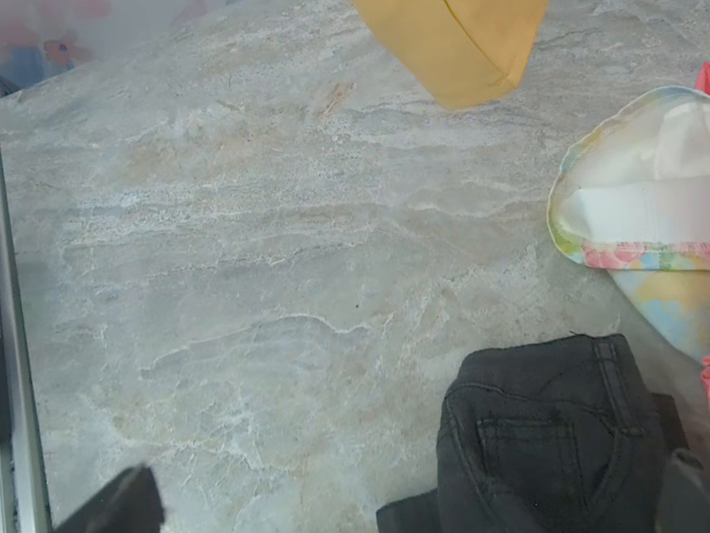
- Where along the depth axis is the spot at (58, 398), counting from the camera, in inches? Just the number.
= 16.5
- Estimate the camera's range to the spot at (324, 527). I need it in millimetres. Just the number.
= 351
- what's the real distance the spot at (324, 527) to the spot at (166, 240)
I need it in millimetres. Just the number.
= 248
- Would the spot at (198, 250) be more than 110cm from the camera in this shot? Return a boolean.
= False
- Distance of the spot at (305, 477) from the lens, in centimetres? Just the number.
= 36.5
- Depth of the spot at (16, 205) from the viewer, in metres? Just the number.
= 0.510
